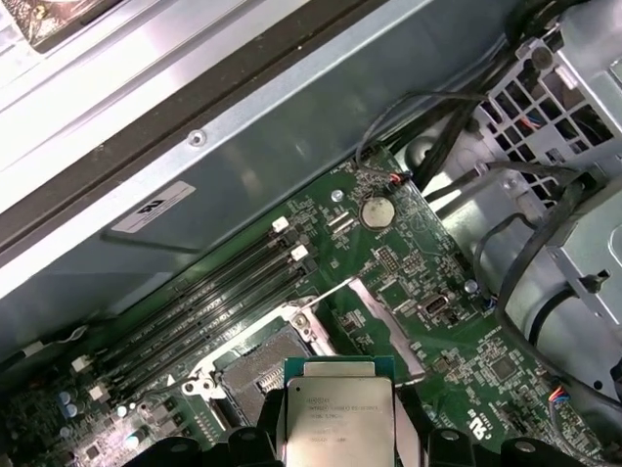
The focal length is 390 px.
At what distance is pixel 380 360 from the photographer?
16.3cm

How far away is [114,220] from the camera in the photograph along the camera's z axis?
0.104 metres

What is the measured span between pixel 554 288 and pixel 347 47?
8.94 inches

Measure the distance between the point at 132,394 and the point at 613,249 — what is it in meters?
0.269

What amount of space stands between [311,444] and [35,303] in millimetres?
126

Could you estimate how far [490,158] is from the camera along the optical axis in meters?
0.264

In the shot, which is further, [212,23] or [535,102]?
[212,23]

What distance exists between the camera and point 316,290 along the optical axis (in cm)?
24.4

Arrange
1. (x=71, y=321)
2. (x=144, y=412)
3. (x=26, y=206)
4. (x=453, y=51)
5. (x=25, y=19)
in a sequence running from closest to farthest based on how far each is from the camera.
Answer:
1. (x=26, y=206)
2. (x=453, y=51)
3. (x=71, y=321)
4. (x=144, y=412)
5. (x=25, y=19)

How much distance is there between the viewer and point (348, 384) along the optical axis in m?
0.153

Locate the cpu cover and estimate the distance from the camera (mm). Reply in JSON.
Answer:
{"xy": [398, 337], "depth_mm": 238}

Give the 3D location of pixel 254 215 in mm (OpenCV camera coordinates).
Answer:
(-35, -11, 244)

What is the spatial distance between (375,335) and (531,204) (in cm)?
13.7

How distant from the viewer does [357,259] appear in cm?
24.5

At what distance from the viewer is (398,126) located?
260 millimetres

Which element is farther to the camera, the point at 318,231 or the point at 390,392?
the point at 318,231

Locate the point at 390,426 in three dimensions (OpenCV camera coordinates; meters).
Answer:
(0.031, 0.076, 0.151)

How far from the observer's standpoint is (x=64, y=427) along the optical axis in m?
0.241
